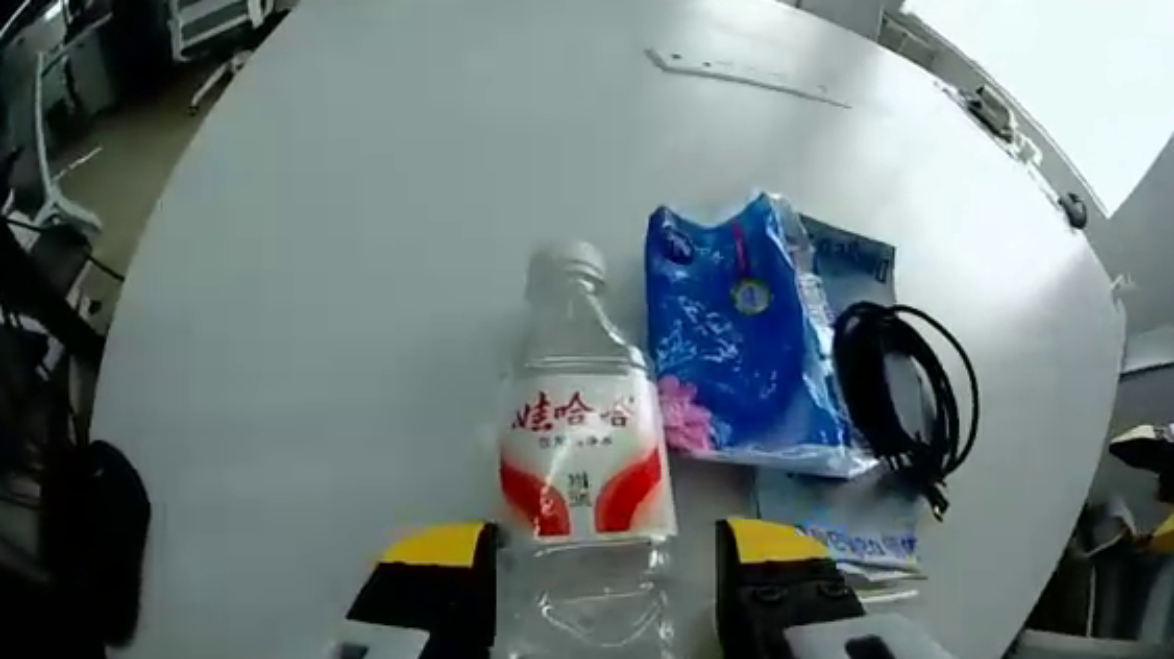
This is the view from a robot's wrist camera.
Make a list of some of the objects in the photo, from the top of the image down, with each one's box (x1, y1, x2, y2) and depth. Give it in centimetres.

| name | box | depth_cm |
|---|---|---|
| blue plastic packet | [646, 194, 876, 478] | 18.4 |
| coiled black cable | [834, 302, 980, 519] | 20.6 |

